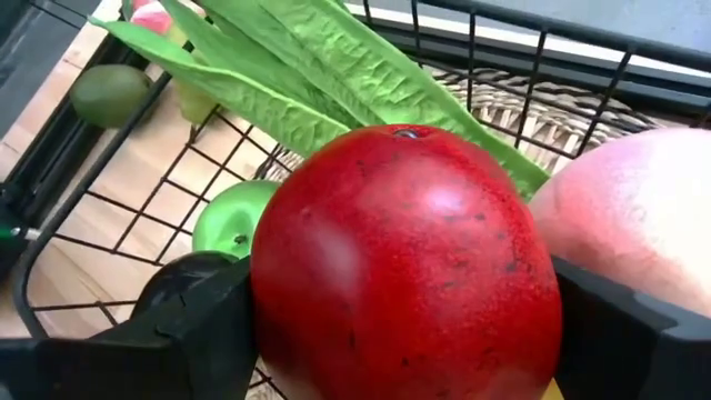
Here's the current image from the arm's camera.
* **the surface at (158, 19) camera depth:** 338mm
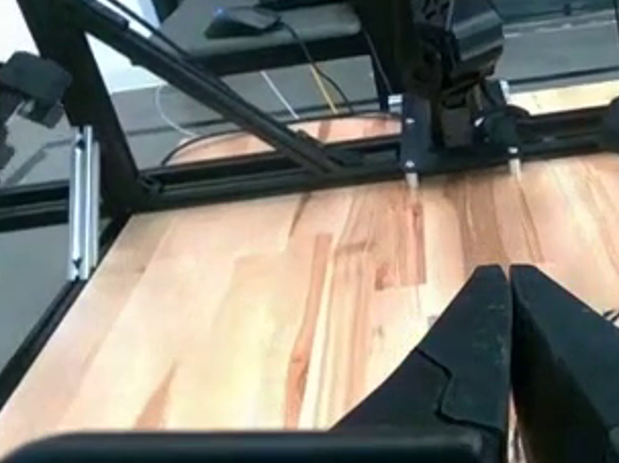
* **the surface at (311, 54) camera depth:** 1019mm
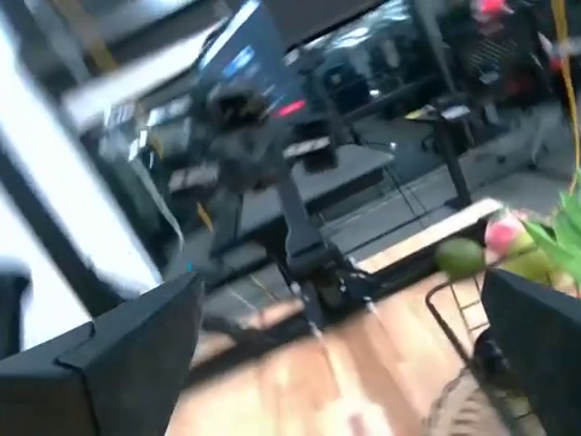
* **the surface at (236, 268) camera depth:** 1063mm
